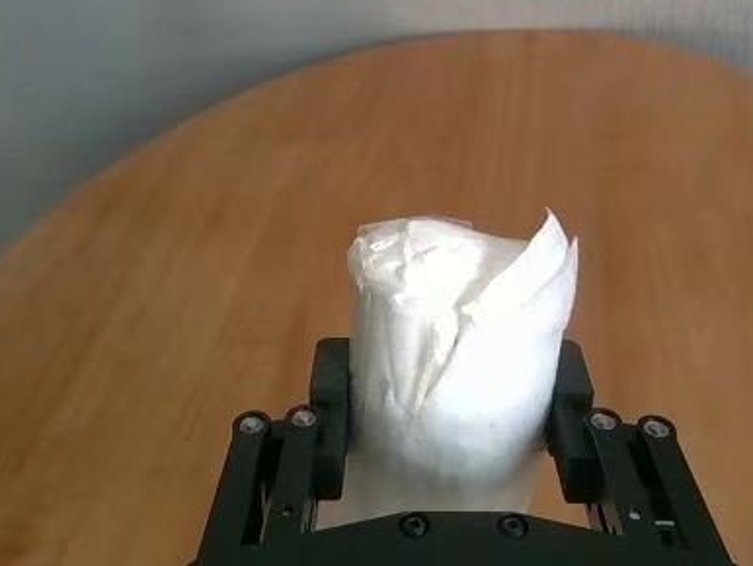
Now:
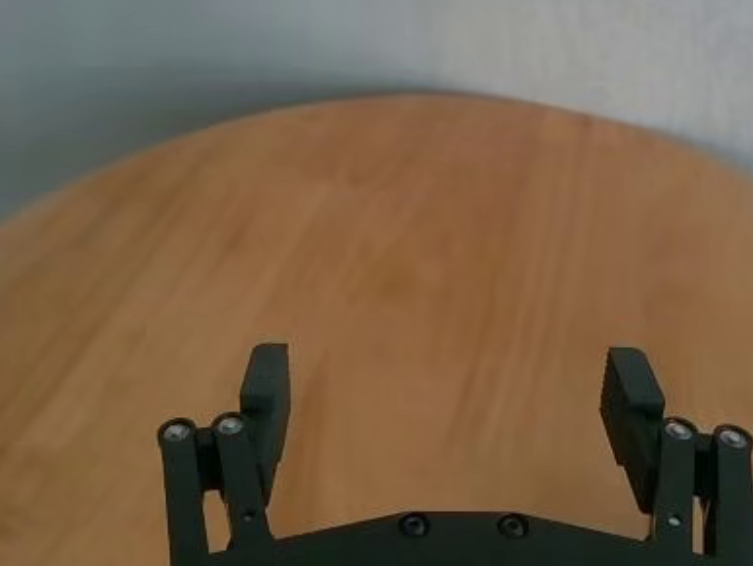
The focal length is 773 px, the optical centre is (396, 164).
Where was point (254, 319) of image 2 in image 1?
[239, 281]
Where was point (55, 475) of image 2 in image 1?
[78, 452]
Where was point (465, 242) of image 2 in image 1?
[426, 171]
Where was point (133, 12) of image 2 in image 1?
[104, 35]
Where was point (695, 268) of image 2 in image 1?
[643, 145]
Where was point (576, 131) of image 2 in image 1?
[522, 47]
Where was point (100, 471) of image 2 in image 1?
[117, 440]
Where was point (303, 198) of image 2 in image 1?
[275, 165]
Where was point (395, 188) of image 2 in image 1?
[358, 137]
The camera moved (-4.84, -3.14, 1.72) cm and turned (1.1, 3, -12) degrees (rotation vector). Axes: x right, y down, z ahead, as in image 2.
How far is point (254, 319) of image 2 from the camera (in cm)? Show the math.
Same point in image 1: (239, 281)
Lens distortion: small
Corrected for the turn = (239, 281) rotated by (-1.1, -3, 12) degrees = (173, 258)
Parallax in x = 173 − 254 = -81 px
Pixels from centre = 173 − 396 = -223 px
Depth = (focal length × move right − pixels from centre × move ahead) ÷ parallax = (773 × (-4.84) − (-223) × 1.72) ÷ (-81) = (-3741.32 − (-383.56)) ÷ (-81) = -3357.76 ÷ (-81) = 41.5 cm
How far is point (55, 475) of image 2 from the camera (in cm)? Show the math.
Same point in image 1: (78, 452)
Lens distortion: small
Corrected for the turn = (78, 452) rotated by (-1.1, -3, 12) degrees = (-29, 397)
Parallax in x = -29 − 55 = -84 px
Pixels from centre = -29 − 396 = -425 px
Depth = (focal length × move right − pixels from centre × move ahead) ÷ parallax = (773 × (-4.84) − (-425) × 1.72) ÷ (-84) = (-3741.32 − (-731)) ÷ (-84) = -3010.32 ÷ (-84) = 35.8 cm
